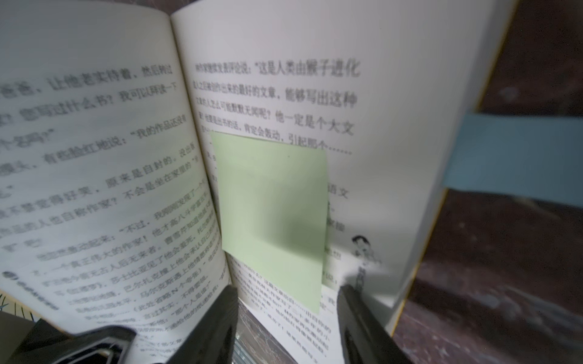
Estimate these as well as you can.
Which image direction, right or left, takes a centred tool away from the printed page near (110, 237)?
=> right
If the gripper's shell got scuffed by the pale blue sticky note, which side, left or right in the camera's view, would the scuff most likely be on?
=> right
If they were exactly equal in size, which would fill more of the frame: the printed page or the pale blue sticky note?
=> the pale blue sticky note
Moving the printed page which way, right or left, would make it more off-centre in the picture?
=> left
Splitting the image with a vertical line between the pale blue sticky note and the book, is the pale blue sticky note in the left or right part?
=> right
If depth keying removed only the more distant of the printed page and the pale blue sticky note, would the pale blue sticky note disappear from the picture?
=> no
